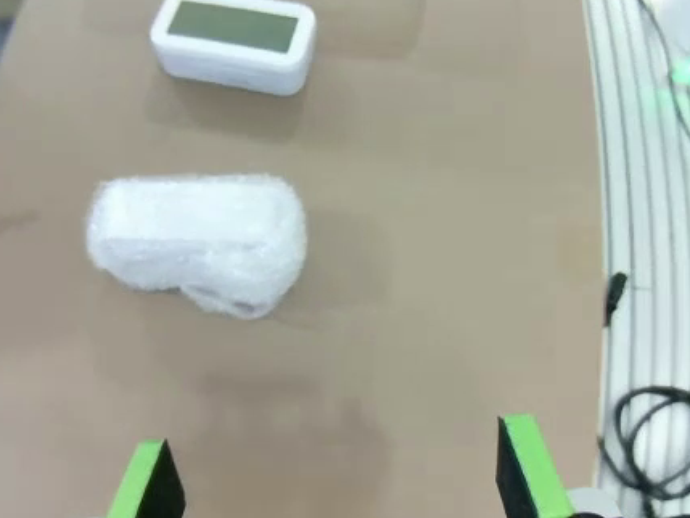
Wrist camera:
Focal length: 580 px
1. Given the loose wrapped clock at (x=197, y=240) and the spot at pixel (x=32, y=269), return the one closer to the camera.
the loose wrapped clock at (x=197, y=240)
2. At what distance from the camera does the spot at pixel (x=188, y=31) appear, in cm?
roughly 46.2 cm
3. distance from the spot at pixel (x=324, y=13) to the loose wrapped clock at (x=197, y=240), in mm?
roughly 279 mm
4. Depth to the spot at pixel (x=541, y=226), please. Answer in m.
roughly 0.487 m
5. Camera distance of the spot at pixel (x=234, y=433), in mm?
roughly 427 mm
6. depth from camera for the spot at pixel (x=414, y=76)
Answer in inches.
roughly 20.3 in
